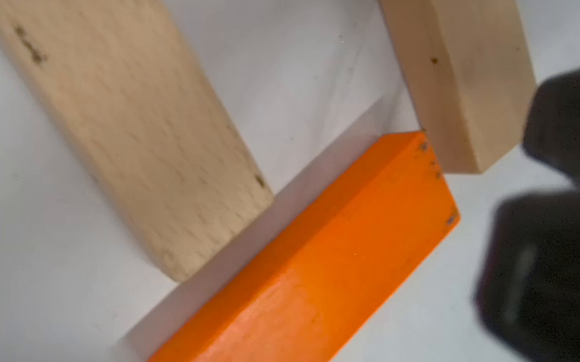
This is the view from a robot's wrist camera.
Input: What distance is pixel 470,167 from the camera at?
Output: about 132 millimeters
Input: 36 millimeters — is pixel 93,42 closer than that to the camera?
Output: nope
Input: I want to know how far pixel 15,197 is from the camera.
Output: about 75 millimeters
Input: how far away is pixel 93,42 from pixel 413,267
Output: about 94 millimeters
Input: Please report the distance between the lens and pixel 334,206.
Output: about 111 millimeters
